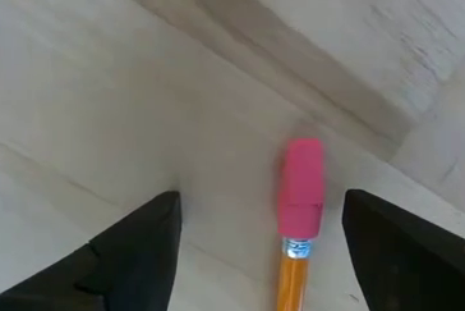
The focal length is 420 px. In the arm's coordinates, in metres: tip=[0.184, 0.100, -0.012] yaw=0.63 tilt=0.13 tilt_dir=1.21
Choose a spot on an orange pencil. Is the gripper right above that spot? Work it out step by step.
Orange pencil: pixel (293, 251)
Going straight down, the gripper lands at: (255, 206)
Offset right in the image ≈ 0.010 m
Offset up in the image ≈ -0.012 m
Image right, in the arm's axes = (cos(yaw), sin(yaw)) = (cos(0.63), sin(0.63)) = (0.808, 0.589)
Image up, in the arm's axes = (-sin(yaw), cos(yaw)) = (-0.589, 0.808)
Move = offset right × image right + offset up × image up = 0.010 × (0.808, 0.589) + (-0.012) × (-0.589, 0.808) = (0.015, -0.004) m
Goal = tip + move = (0.184, 0.100) + (0.015, -0.004) = (0.199, 0.096) m
Distance to move = √(0.015² + (-0.004)²) = 0.016 m
Lined up (within 0.02 m)? 0.016 < 0.02, so yes
